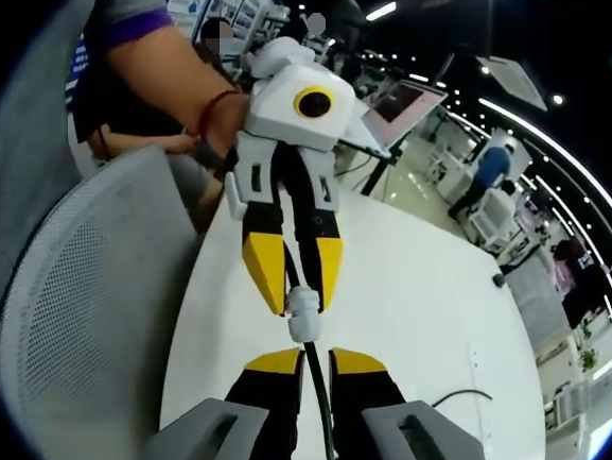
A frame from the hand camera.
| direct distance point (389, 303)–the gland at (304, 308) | 32.8cm. |
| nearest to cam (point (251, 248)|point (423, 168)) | Point (251, 248). |
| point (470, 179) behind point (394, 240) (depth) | 252.5cm. |
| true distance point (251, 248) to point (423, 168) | 482.9cm. |
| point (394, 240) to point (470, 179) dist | 374.9cm. |
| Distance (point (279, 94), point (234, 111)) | 7.2cm. |
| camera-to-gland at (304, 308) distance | 12.1cm. |
